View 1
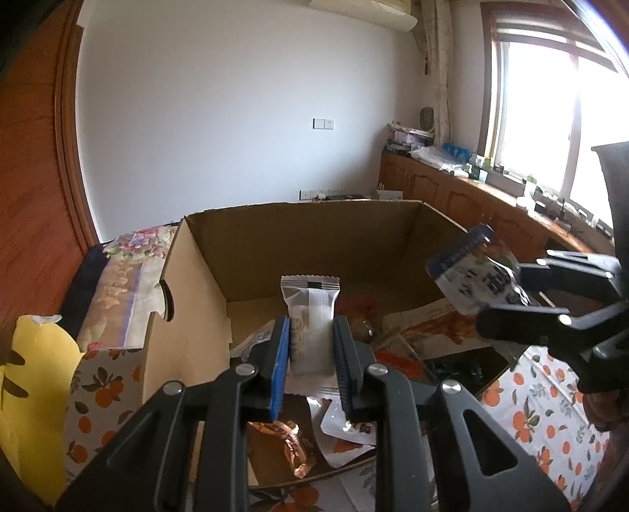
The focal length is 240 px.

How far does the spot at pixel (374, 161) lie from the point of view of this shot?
The camera is separated from the spot at pixel (374, 161) by 2014 mm.
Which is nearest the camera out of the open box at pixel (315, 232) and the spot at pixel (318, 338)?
Between the open box at pixel (315, 232) and the spot at pixel (318, 338), the one closer to the camera is the spot at pixel (318, 338).
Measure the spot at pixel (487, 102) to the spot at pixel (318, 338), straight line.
The distance of the spot at pixel (487, 102) from the spot at pixel (318, 338) is about 2083 mm.
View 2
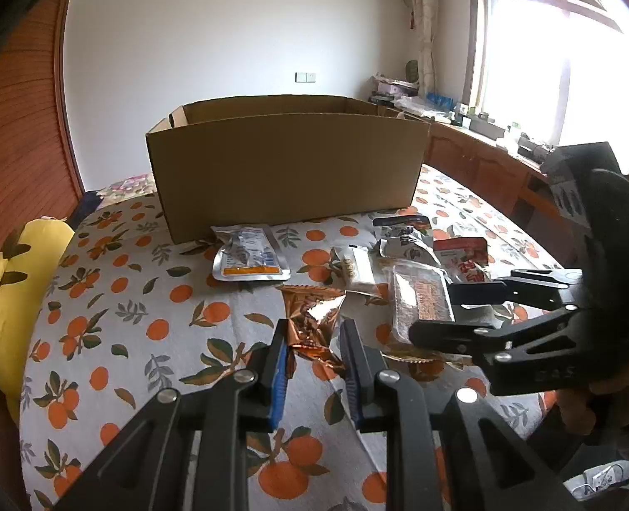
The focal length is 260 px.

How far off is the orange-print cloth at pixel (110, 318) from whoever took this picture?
From where the picture was taken, the orange-print cloth at pixel (110, 318) is about 166 mm away.
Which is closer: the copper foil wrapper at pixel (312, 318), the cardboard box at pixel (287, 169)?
In the depth comparison of the copper foil wrapper at pixel (312, 318) and the cardboard box at pixel (287, 169), the closer one is the copper foil wrapper.
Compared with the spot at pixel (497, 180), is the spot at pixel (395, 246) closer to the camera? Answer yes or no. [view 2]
yes
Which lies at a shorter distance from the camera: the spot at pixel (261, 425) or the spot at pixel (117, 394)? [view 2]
Of the spot at pixel (117, 394) and the spot at pixel (261, 425), the one nearer the lens is the spot at pixel (261, 425).
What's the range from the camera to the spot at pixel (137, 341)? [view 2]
The camera sees the spot at pixel (137, 341) at a depth of 156 mm.
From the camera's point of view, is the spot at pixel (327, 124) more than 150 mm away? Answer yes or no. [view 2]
yes
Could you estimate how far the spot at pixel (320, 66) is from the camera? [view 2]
In camera coordinates, the spot at pixel (320, 66) has a depth of 1662 mm.
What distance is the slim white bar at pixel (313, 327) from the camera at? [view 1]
In camera coordinates, the slim white bar at pixel (313, 327) has a depth of 115 mm.
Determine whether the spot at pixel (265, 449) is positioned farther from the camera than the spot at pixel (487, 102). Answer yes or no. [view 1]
no
